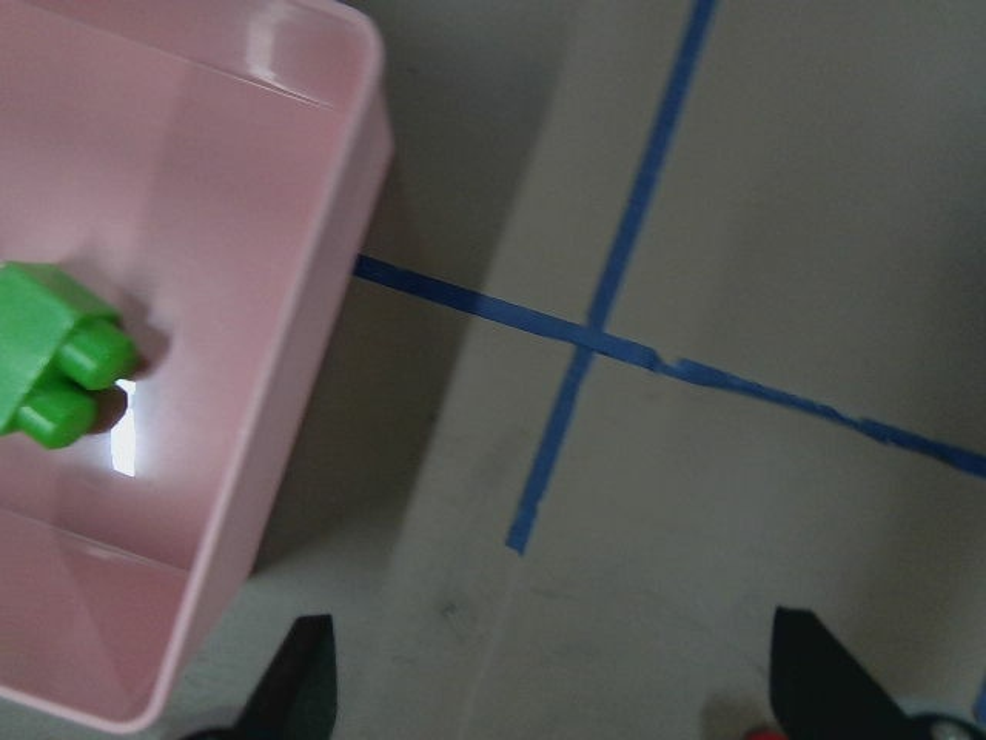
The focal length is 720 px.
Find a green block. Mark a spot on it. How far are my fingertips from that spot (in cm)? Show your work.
Where the fingertips would meet: at (548, 628), depth ≈ 16.0 cm
Green block: at (67, 350), depth ≈ 29.5 cm
Forward = object depth − fingertip depth = 29.5 − 16.0 = 13.5 cm
Right of the fingertips ≈ -18.9 cm
Down from the fingertips ≈ -6.6 cm
Distance = √(forward² + right² + down²) = √(13.5² + (-18.9)² + (-6.6)²) = 24.1 cm
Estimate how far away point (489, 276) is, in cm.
31.9
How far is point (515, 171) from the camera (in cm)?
31.5
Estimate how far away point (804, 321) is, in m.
0.325
